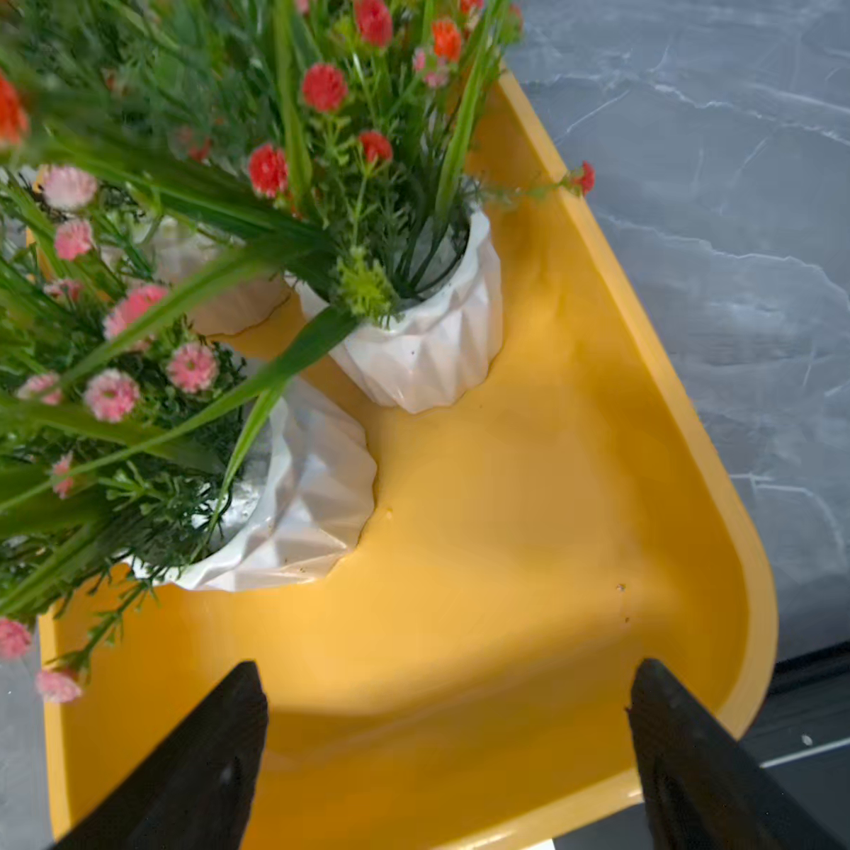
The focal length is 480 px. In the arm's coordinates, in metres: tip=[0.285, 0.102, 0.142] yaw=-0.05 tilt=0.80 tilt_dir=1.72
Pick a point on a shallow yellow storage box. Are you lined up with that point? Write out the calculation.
Shallow yellow storage box: at (557, 553)
Spot straight below the gripper: (507, 630)
Offset right in the image ≈ 0.024 m
Offset up in the image ≈ 0.031 m
Image right, in the arm's axes = (cos(yaw), sin(yaw)) = (cos(-0.05), sin(-0.05)) = (0.999, -0.050)
Image up, in the arm's axes = (-sin(yaw), cos(yaw)) = (0.050, 0.999)
Move = offset right × image right + offset up × image up = 0.024 × (0.999, -0.050) + 0.031 × (0.050, 0.999) = (0.026, 0.030) m
New position = tip + move = (0.285, 0.102) + (0.026, 0.030) = (0.311, 0.132) m
Distance to move = √(0.026² + 0.030²) = 0.040 m
Lined up (within 0.02 m)? 0.040 ≥ 0.02, so no
